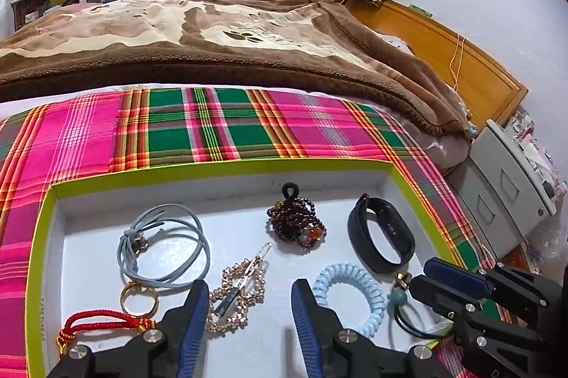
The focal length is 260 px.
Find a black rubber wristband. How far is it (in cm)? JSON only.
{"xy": [389, 218], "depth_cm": 19.1}
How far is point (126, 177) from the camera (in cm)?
14.3
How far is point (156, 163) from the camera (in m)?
0.192
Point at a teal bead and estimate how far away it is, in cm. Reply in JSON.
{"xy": [398, 297], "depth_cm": 15.0}
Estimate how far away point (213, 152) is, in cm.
21.2
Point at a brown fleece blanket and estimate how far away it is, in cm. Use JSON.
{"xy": [309, 44], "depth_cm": 77.8}
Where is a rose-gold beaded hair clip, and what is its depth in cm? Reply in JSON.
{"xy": [232, 291], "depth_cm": 13.9}
